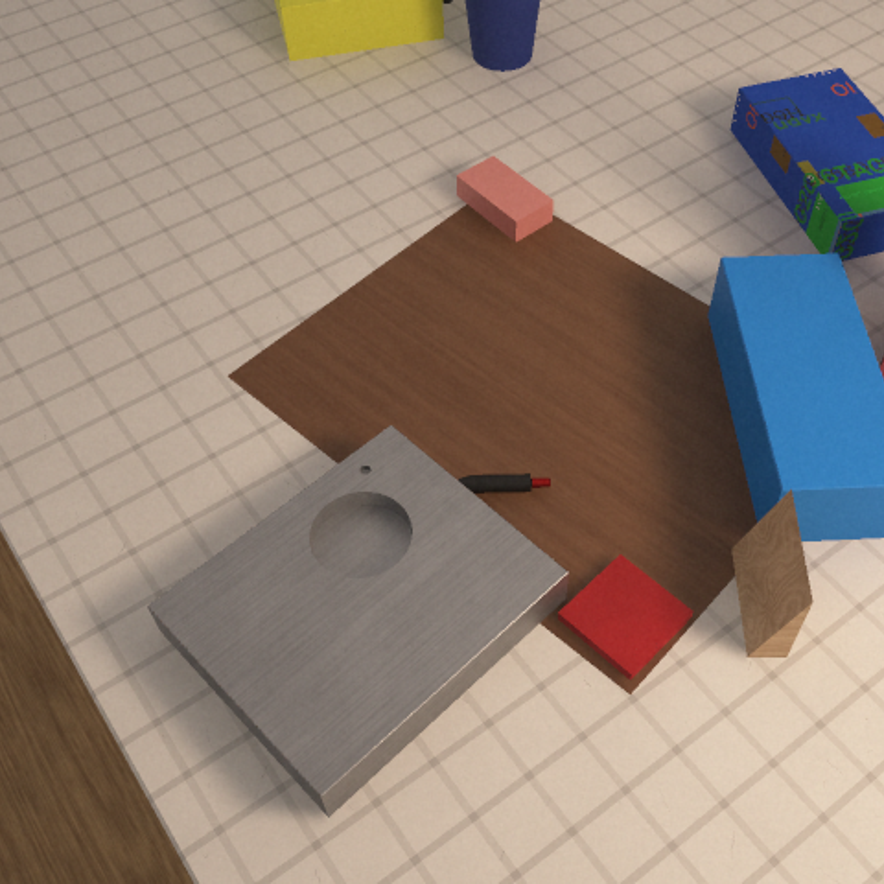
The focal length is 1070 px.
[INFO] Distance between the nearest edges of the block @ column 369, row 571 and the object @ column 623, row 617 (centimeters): 0.5
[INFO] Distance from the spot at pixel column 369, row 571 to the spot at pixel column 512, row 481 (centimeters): 9.6
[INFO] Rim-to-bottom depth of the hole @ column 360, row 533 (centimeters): 1.2
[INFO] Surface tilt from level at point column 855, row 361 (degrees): 0
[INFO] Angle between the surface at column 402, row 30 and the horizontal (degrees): 90
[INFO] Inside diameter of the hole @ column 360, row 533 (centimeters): 5.3
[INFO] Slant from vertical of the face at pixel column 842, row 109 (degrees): 90
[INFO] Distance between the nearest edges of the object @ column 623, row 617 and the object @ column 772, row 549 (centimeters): 2.6
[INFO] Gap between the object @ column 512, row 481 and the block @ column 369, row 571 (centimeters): 0.6
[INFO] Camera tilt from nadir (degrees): 38
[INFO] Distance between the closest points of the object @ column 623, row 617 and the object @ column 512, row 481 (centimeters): 5.7
